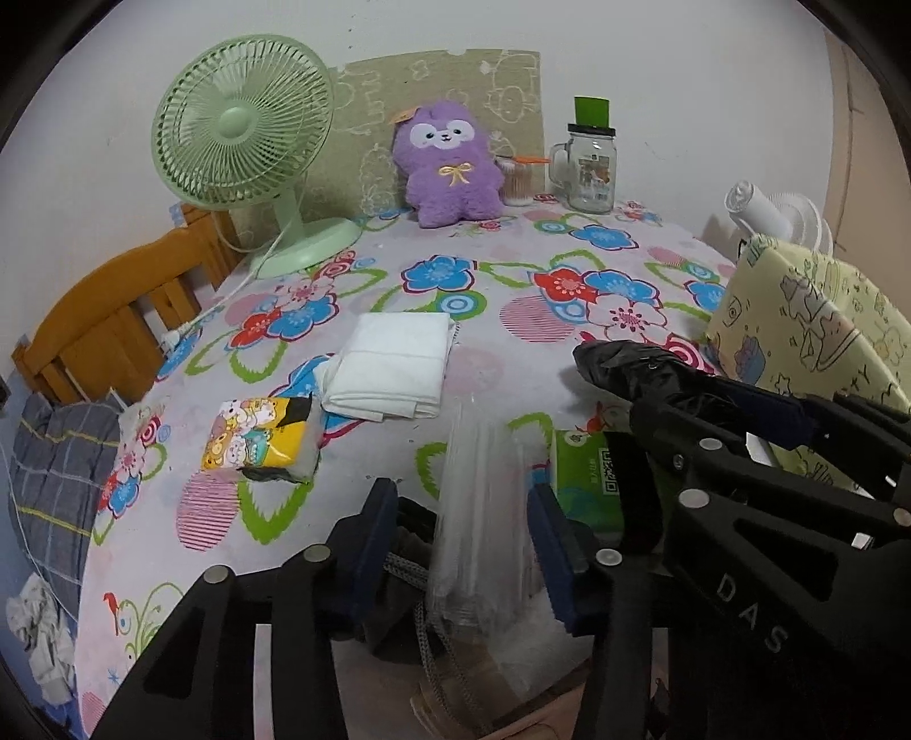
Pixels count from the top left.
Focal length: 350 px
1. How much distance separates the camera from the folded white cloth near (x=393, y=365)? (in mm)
approx. 205 millimetres
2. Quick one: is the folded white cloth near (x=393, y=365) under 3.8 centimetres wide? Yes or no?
no
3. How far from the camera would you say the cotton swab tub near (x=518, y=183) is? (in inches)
approx. 18.2 inches
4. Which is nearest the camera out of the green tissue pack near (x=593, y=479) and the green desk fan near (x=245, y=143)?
the green tissue pack
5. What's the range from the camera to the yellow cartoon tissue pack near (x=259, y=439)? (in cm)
approx. 17.0 centimetres
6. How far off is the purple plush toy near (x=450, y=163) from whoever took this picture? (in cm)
approx. 39.3 centimetres
